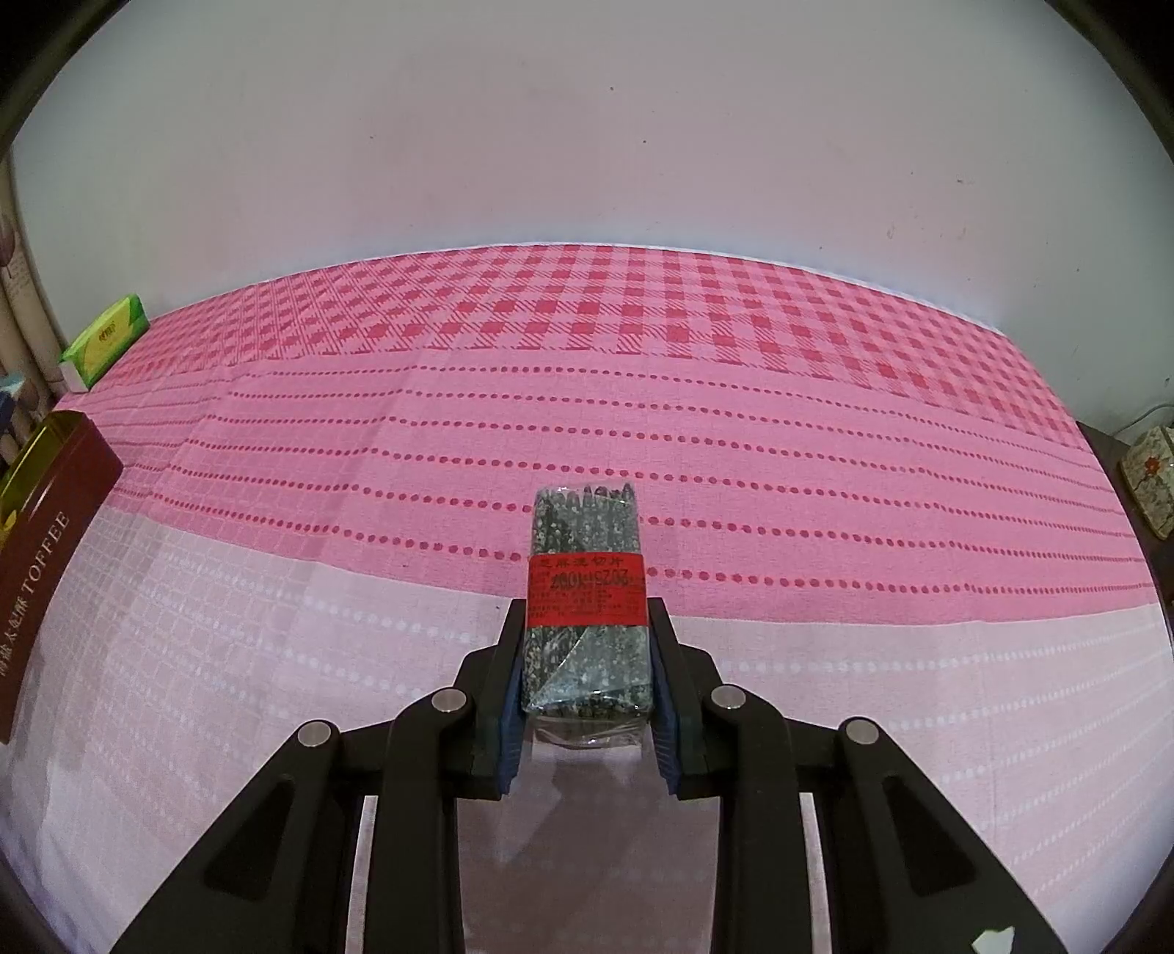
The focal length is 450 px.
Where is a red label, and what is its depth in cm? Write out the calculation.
Location: (572, 588)
Edge pixels: (528, 590), (645, 588)
Span in pixels = √((645 - 528)² + (590 - 588)²) = 117 px
True span ≈ 2.6 cm
Distance from the camera = focal length · true span / span in pixels = 450 · 2.6 / 117 = 10.0 cm
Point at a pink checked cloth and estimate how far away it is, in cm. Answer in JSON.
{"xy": [878, 518], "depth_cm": 14.9}
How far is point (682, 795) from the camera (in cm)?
6.4
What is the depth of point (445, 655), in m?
0.122
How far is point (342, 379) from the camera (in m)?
0.214
